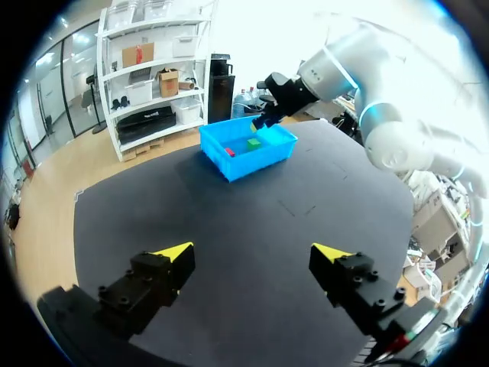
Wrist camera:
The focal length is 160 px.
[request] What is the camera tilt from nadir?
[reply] About 45 degrees.
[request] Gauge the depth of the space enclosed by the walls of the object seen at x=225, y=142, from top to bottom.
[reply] About 6.7 cm.
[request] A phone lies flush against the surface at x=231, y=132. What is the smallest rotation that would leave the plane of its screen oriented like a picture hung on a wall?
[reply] About 5 degrees.
